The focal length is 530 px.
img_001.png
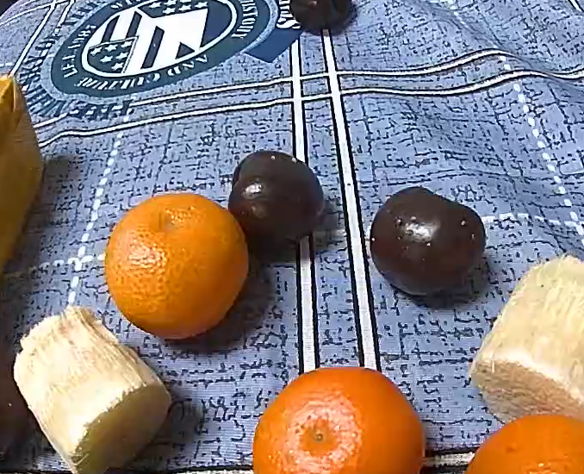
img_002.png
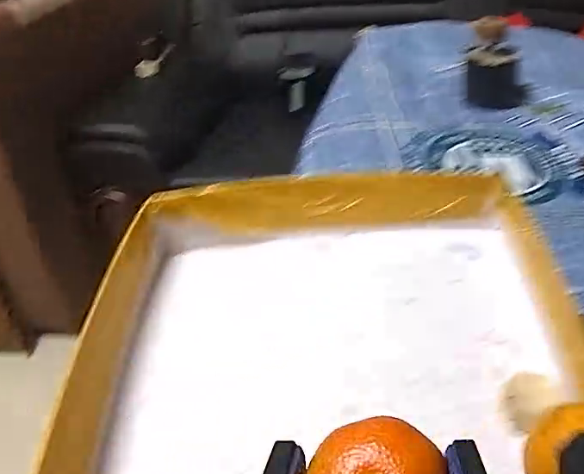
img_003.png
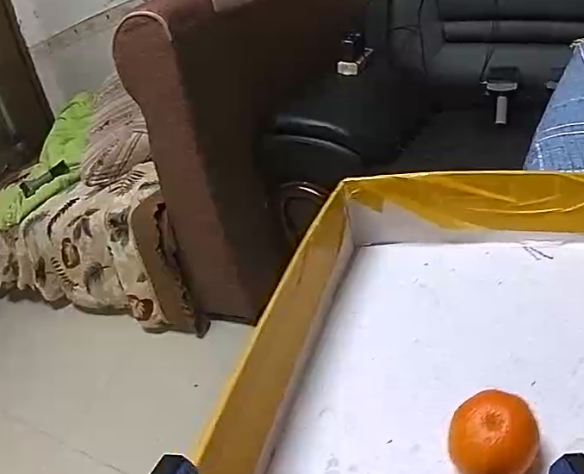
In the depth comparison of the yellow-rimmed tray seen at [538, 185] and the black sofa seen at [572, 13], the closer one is the yellow-rimmed tray.
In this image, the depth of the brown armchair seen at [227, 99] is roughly 1240mm.
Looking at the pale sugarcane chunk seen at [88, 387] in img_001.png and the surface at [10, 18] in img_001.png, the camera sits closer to the pale sugarcane chunk seen at [88, 387] in img_001.png.
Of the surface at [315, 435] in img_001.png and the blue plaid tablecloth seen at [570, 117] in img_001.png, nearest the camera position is the surface at [315, 435] in img_001.png.
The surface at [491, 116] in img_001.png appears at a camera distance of 178mm.
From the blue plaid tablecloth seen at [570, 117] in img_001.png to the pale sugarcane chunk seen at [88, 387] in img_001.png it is 178mm.
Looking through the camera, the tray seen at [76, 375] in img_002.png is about 232mm away.
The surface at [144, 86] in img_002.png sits 1382mm from the camera.
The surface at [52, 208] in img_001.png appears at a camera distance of 175mm.
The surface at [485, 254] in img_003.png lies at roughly 271mm from the camera.
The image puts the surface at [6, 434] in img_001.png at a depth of 106mm.
